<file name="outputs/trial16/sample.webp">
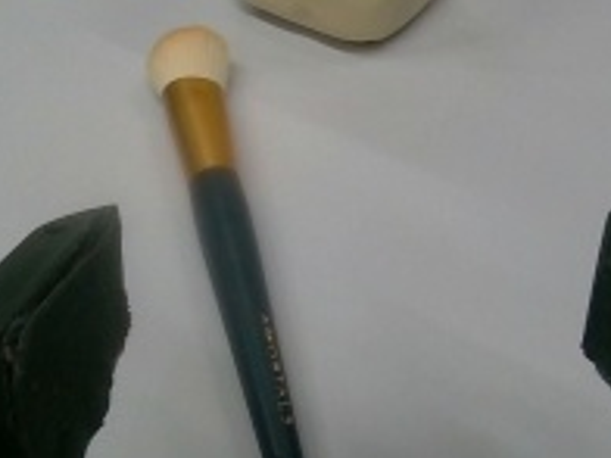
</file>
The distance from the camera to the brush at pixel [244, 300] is nineteen centimetres.
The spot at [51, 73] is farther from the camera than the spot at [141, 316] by seven centimetres.
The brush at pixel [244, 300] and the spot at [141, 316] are three centimetres apart.
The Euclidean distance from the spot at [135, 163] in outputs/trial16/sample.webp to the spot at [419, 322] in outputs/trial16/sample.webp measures eleven centimetres.
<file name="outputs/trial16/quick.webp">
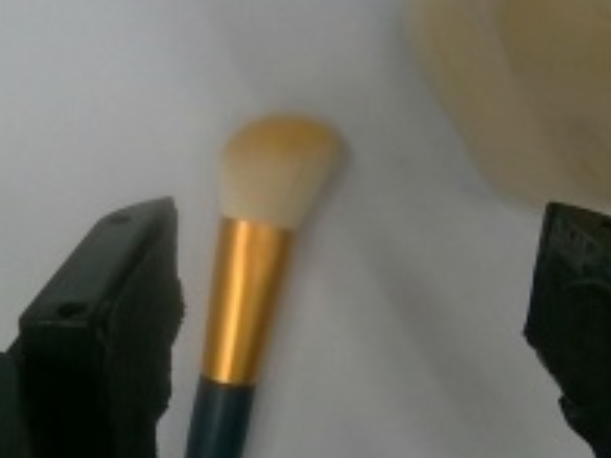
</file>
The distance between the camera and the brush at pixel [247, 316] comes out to nineteen centimetres.
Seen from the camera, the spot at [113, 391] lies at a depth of seven centimetres.
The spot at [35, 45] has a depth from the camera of twenty centimetres.
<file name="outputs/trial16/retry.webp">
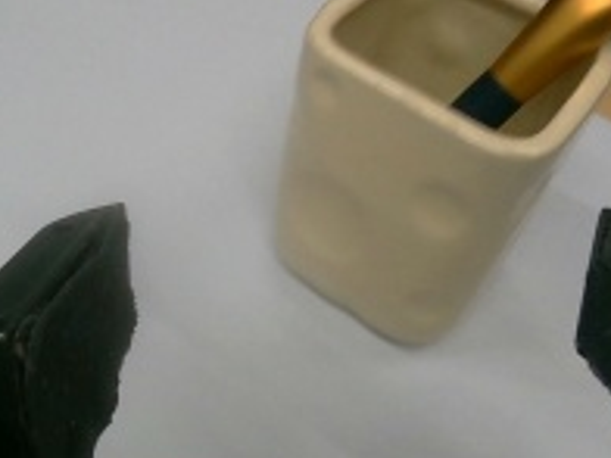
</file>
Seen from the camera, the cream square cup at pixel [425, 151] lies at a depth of nineteen centimetres.
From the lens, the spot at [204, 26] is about thirty-seven centimetres away.
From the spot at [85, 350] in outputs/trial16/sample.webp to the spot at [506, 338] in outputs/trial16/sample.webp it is fourteen centimetres.
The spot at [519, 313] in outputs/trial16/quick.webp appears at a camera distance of twenty-two centimetres.
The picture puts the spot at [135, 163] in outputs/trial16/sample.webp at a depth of twenty-three centimetres.
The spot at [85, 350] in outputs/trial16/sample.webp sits eight centimetres from the camera.
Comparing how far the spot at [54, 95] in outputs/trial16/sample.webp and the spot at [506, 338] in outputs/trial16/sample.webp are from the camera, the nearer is the spot at [506, 338] in outputs/trial16/sample.webp.
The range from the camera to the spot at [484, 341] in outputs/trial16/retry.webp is twenty-seven centimetres.
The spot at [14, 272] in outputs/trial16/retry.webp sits eight centimetres from the camera.
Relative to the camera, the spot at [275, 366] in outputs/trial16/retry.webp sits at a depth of twenty-five centimetres.
